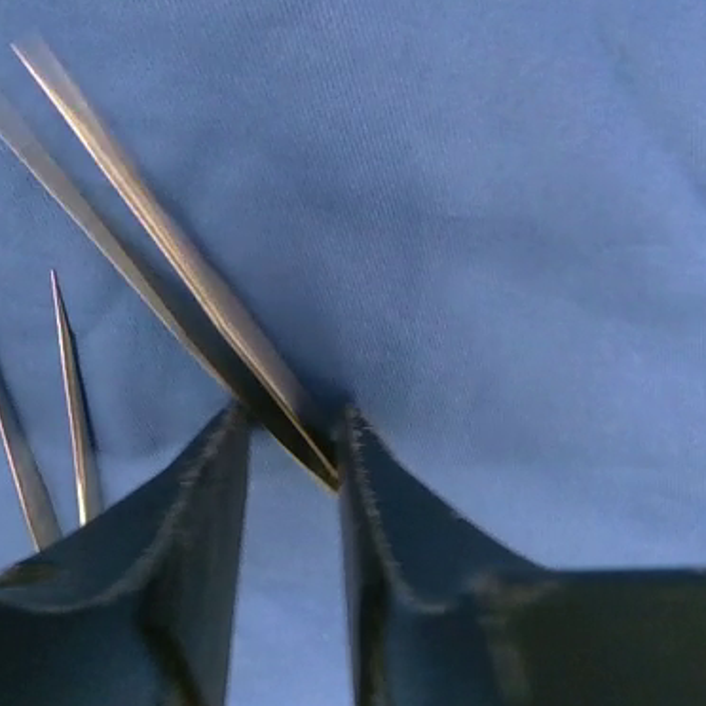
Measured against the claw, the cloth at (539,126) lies right.
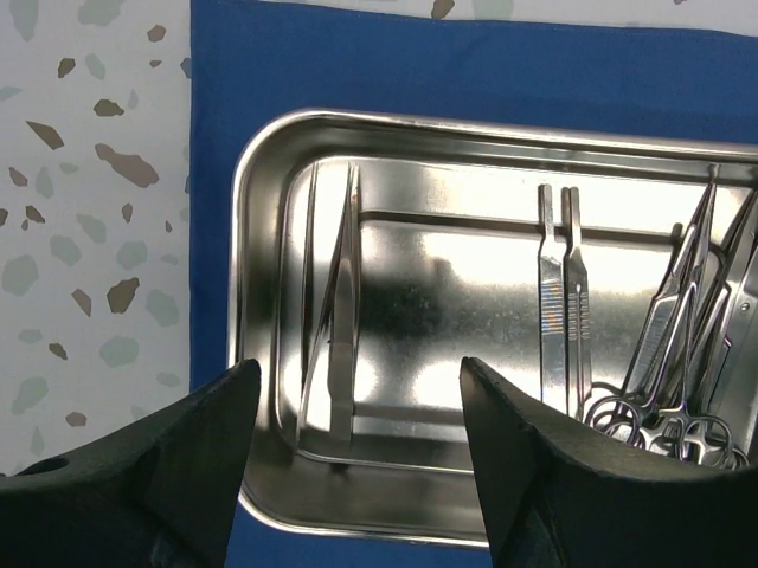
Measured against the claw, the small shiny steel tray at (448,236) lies right.
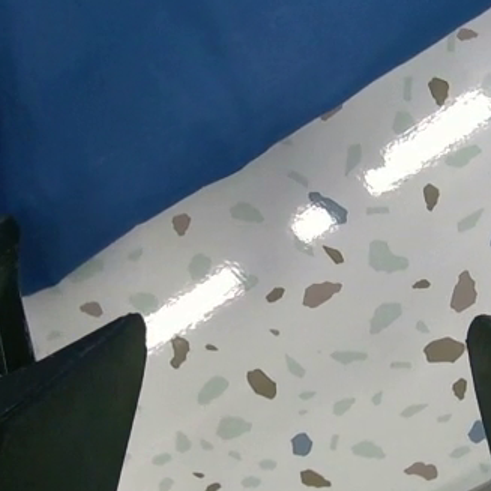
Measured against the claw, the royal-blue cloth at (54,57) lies left.
